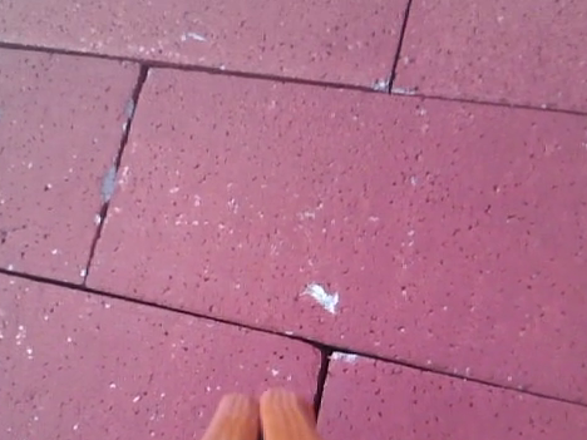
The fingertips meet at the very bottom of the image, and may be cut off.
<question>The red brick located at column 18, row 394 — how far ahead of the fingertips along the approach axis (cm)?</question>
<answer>Along where the gripper points, the separation between its tips and the red brick located at column 18, row 394 is 16.3 cm.</answer>
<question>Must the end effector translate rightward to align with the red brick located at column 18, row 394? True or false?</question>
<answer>False</answer>
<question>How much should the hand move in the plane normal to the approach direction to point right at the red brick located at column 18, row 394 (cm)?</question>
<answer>Aligning the claw with the red brick located at column 18, row 394 in the tool frame takes 11.8 cm left and 8.8 cm down.</answer>
